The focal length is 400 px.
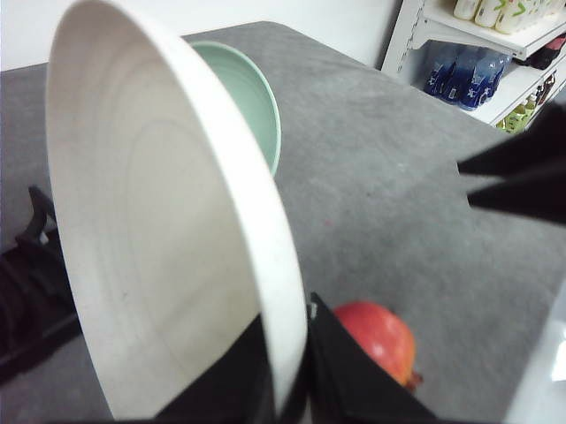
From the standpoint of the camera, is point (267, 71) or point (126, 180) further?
point (267, 71)

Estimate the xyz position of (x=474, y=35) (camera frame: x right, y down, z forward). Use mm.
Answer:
(594, -581, 1333)

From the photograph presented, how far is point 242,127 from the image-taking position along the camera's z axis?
0.095 meters

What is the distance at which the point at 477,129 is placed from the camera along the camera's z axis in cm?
77.4

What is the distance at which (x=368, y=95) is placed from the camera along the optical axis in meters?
0.800

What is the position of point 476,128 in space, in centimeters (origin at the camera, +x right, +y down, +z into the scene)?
(34.8, -15.9, 77.3)

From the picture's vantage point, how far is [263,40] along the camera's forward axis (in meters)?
0.915

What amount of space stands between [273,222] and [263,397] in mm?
36

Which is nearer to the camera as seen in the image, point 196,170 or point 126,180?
point 196,170

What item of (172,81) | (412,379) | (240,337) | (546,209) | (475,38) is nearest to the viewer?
(240,337)

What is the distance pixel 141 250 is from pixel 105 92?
0.259 feet

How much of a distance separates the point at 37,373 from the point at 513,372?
41.9 centimetres

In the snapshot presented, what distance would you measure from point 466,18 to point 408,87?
0.711 m

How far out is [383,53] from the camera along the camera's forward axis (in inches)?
61.54

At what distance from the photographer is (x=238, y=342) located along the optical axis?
95mm

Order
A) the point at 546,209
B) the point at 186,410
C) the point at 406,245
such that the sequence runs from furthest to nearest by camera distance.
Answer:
1. the point at 406,245
2. the point at 546,209
3. the point at 186,410

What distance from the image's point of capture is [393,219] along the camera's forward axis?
532 mm

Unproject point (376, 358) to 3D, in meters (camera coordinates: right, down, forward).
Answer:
(0.059, 0.105, 0.289)

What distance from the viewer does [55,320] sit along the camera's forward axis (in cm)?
32.2

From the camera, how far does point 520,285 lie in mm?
481

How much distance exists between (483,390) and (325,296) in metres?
0.167

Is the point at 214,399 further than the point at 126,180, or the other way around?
the point at 126,180

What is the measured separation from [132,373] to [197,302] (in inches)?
2.55
